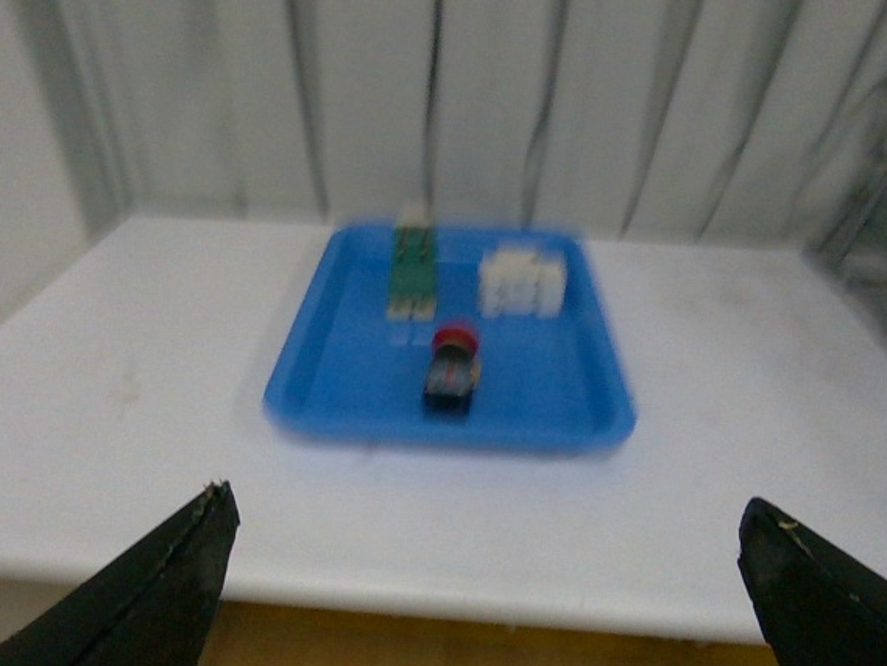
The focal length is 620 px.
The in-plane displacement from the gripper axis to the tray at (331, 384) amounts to 3.2 in to the left and 7.7 in down.
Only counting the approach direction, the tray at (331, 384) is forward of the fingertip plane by 13.5 in.
